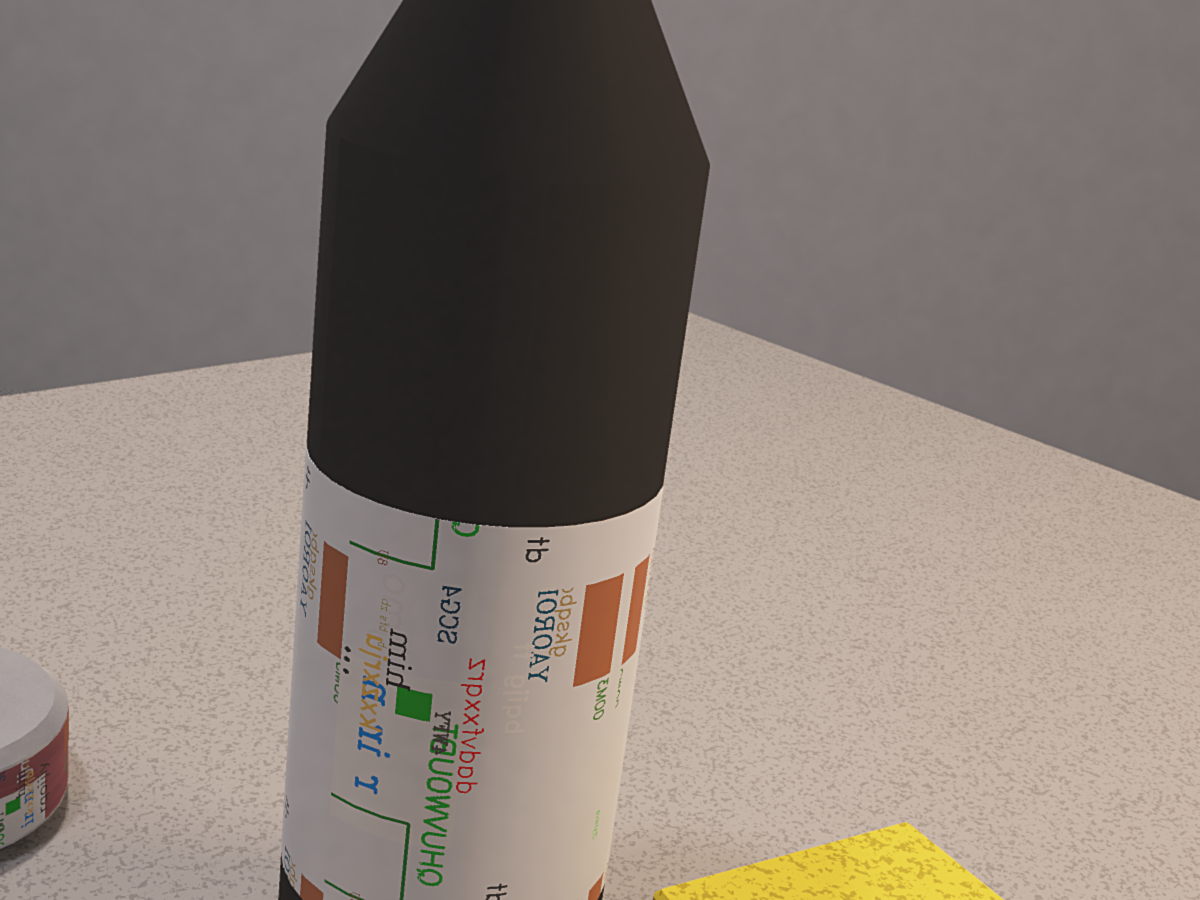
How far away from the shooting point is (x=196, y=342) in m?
2.939

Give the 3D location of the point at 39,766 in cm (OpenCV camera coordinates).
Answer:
(-16.6, 9.4, 46.7)

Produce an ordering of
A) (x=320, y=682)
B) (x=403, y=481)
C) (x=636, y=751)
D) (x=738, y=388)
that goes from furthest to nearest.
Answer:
(x=738, y=388) → (x=636, y=751) → (x=320, y=682) → (x=403, y=481)

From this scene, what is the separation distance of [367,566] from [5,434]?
478mm

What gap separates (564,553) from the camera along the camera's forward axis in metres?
0.355

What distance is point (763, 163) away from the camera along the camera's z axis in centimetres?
285.8

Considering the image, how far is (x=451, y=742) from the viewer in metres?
0.366

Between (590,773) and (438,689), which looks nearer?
(438,689)

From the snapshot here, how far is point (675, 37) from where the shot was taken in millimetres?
2775

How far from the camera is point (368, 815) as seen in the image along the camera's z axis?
37.7cm

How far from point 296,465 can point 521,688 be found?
1.438ft

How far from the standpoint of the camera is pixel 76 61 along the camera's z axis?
2.754m

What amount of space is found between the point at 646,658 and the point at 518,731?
26.8 centimetres

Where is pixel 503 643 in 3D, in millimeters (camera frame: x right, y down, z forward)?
(-22, 44, 358)

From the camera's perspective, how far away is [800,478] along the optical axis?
33.45 inches

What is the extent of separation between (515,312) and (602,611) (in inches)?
3.11

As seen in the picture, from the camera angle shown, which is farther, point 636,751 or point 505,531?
point 636,751

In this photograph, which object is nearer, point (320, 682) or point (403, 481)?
point (403, 481)

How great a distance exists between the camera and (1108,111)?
2.847 meters

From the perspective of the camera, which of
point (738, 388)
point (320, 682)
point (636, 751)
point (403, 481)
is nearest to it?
point (403, 481)

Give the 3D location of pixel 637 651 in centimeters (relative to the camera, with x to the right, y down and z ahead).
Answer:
(0.9, 5.1, 39.6)

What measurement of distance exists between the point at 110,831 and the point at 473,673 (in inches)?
7.27

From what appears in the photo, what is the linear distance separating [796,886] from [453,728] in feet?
0.437
